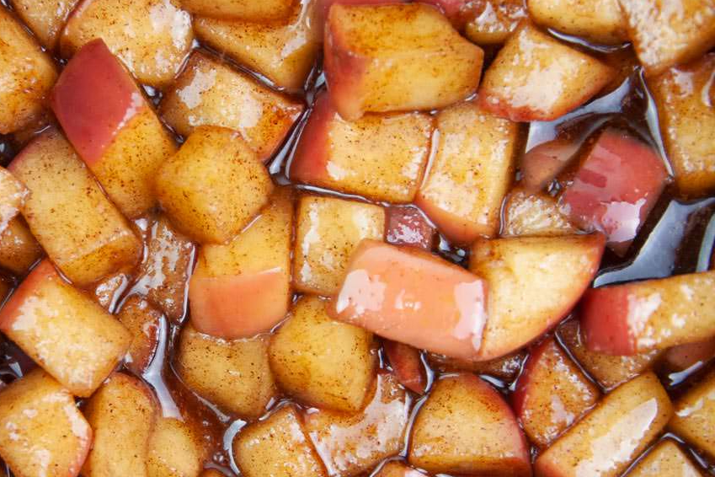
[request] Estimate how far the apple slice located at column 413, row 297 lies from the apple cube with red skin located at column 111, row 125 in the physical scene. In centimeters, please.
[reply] About 5.5 cm.
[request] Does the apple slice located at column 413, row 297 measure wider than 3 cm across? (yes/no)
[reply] No.
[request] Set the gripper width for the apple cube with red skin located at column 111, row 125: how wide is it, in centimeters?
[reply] About 1.4 cm.
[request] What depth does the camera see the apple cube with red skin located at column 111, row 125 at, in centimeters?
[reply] About 28.2 cm.
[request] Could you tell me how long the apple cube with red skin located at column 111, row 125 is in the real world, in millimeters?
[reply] About 28 mm.
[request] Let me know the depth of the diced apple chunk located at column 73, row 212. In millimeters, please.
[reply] About 286 mm.
